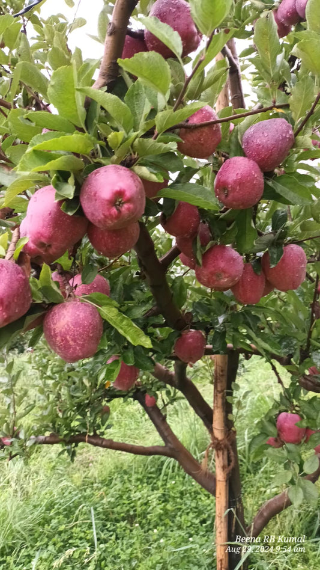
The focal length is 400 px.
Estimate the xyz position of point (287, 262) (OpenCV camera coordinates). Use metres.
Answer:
(0.21, -0.04, 0.67)

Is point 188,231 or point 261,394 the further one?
point 261,394

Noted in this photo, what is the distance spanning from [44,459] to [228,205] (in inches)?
102

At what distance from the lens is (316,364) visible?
900mm

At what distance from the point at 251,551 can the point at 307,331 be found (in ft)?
2.78

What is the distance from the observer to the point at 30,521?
2061mm

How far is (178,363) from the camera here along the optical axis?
110cm

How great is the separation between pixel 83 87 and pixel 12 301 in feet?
0.73

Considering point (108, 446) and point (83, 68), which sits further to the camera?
point (108, 446)

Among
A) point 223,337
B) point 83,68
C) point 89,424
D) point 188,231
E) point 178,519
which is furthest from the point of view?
point 178,519

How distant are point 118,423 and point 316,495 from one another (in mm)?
2210

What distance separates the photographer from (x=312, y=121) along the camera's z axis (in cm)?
57

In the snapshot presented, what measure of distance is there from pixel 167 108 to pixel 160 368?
887 millimetres

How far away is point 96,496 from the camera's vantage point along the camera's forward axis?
2188mm

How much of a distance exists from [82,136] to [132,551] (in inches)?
73.9

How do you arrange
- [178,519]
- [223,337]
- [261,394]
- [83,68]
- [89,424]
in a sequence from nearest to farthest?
[83,68] → [223,337] → [89,424] → [178,519] → [261,394]

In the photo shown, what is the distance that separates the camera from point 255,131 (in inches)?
20.7

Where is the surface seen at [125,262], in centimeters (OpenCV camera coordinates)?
(-8, -5, 91)

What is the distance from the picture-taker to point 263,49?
21.4 inches

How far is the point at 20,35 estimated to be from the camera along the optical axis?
585 mm

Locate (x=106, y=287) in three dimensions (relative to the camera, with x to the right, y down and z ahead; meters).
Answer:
(-0.08, 0.00, 0.63)

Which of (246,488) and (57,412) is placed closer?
(57,412)

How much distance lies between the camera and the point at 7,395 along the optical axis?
1.56 m
